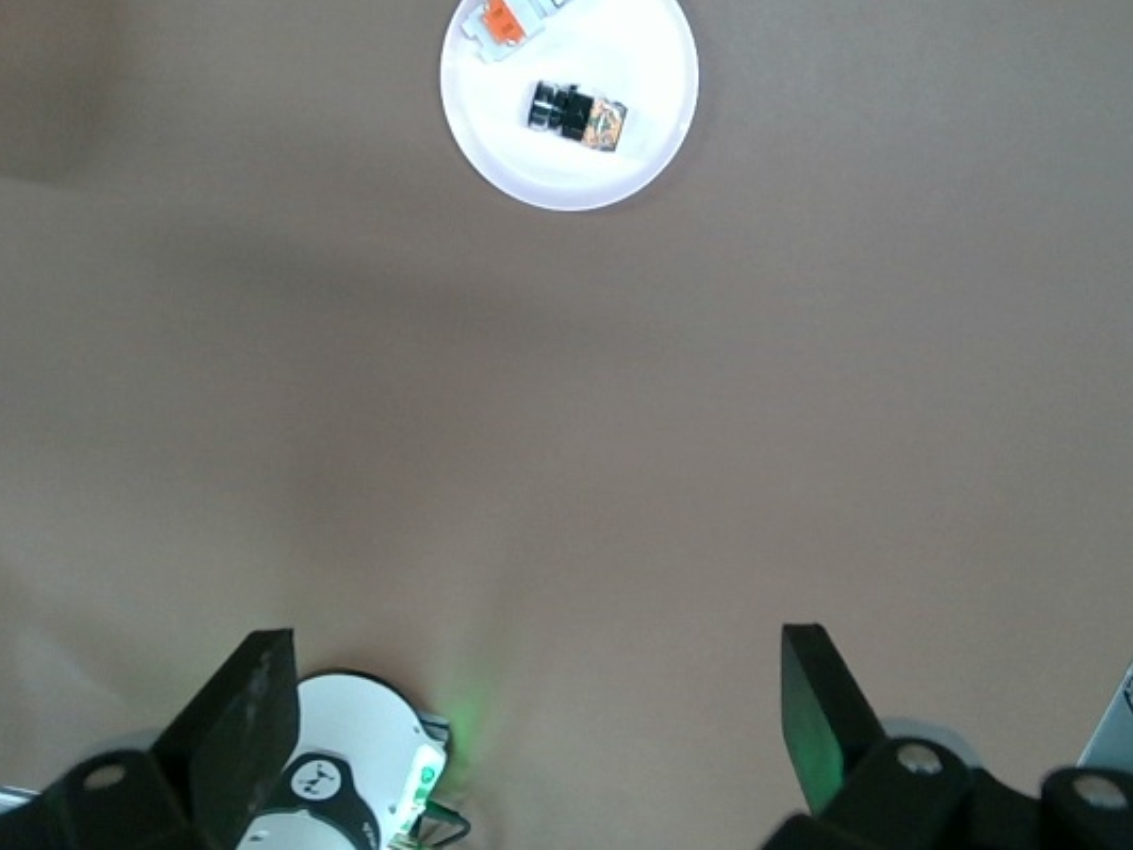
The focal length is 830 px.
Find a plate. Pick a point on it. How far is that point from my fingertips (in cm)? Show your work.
Where the fingertips would meet: at (538, 642), depth ≈ 16.4 cm
Plate: at (618, 41), depth ≈ 58.7 cm
Forward = object depth - fingertip depth = 58.7 - 16.4 = 42.3 cm
Right of the fingertips ≈ 2.9 cm
Down from the fingertips ≈ -27.4 cm
Distance = sqrt(forward^2 + right^2 + down^2) = sqrt(42.3^2 + 2.9^2 + (-27.4)^2) = 50.5 cm
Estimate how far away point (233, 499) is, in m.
0.709
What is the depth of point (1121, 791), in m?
0.094
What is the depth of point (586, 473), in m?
0.692
